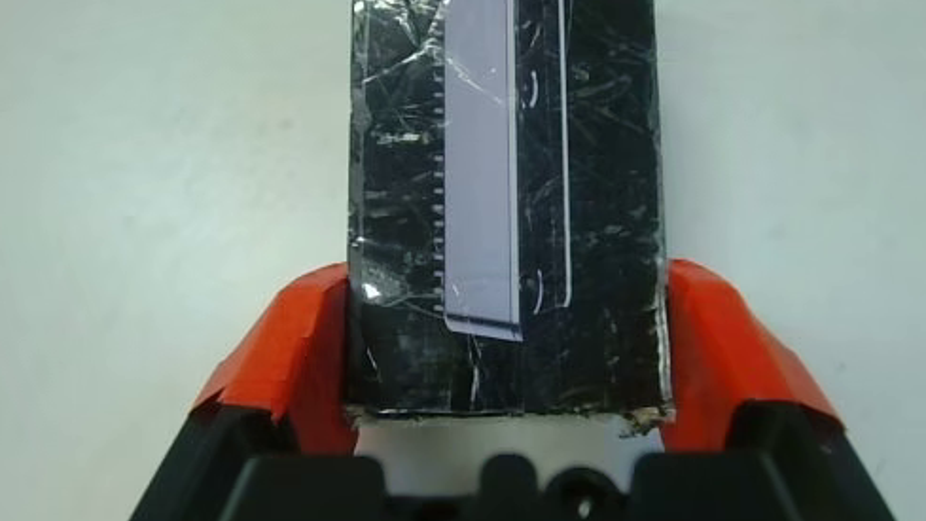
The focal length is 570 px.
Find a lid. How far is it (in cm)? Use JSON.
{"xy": [508, 137], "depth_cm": 10.8}
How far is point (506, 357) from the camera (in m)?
0.103
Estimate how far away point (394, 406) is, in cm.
10.2
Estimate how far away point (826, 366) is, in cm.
13.8
